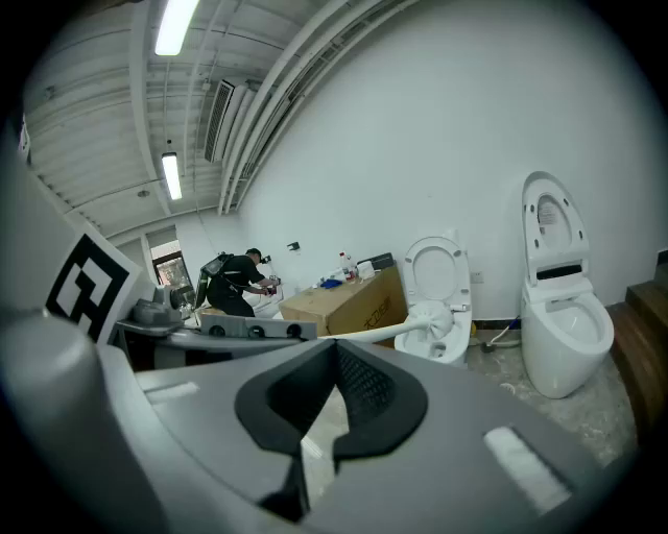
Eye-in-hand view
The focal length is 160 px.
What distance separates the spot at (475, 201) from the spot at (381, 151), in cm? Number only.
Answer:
73.4
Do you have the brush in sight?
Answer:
yes
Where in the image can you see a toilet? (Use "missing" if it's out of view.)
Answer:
(438, 286)
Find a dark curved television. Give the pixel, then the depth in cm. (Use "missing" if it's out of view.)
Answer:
missing
